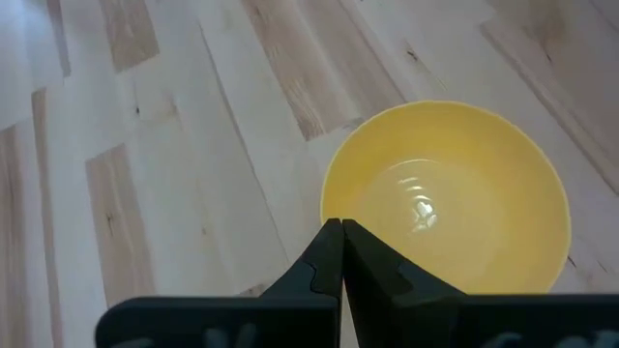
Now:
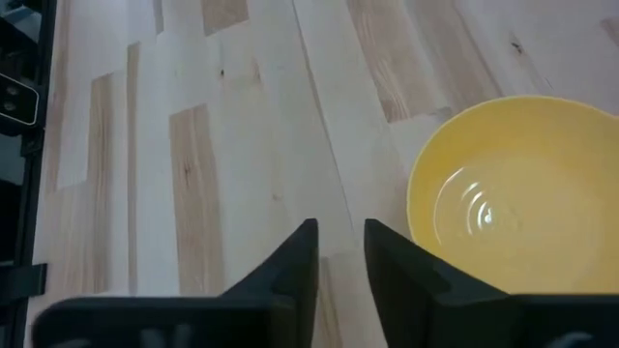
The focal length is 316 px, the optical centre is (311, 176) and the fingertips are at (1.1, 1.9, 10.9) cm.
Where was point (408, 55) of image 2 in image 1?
[318, 74]
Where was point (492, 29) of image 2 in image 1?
[389, 41]
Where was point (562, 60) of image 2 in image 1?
[451, 63]
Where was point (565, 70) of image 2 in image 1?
[455, 71]
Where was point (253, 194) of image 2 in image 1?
[181, 231]
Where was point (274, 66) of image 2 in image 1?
[189, 98]
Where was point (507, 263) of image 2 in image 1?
[431, 261]
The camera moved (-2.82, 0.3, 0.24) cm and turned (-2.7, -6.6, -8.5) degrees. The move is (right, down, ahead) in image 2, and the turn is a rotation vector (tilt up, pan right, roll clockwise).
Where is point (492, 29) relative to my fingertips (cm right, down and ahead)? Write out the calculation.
Same point in image 1: (389, 41)
Lens distortion: small
Corrected for the turn = (389, 41) rotated by (2.7, 6.6, 8.5) degrees = (453, 34)
Parallax in x = 453 - 492 = -39 px
Pixels from centre = 453 - 311 = 142 px
Depth = (focal length × move right - pixels from centre × move ahead) / parallax = (316 × (-2.82) - 142 × 0.24) / (-39) = (-891.12 - 34.08) / (-39) = -925.2 / (-39) = 23.7 cm
Right of the camera ≈ 13.8 cm
Down from the camera ≈ -11.2 cm
Offset = (right, down, depth) - fingertips = (13.8, -11.2, 23.7) - (1.1, 1.9, 10.9) = (12.7, -13.1, 12.8) cm
Between the fingers? no
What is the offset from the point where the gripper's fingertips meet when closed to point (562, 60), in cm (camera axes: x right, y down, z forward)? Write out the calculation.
Same point in image 1: (451, 63)
Lens distortion: small
Corrected for the turn = (451, 63) rotated by (2.7, 6.6, 8.5) degrees = (518, 65)
Parallax in x = 518 - 562 = -44 px
Pixels from centre = 518 - 311 = 207 px
Depth = (focal length × move right - pixels from centre × move ahead) / parallax = (316 × (-2.82) - 207 × 0.24) / (-44) = (-891.12 - 49.68) / (-44) = -940.8 / (-44) = 21.4 cm
Right of the camera ≈ 17.3 cm
Down from the camera ≈ -8.0 cm
Offset = (right, down, depth) - fingertips = (17.3, -8.0, 21.4) - (1.1, 1.9, 10.9) = (16.2, -9.9, 10.5) cm
Between the fingers? no
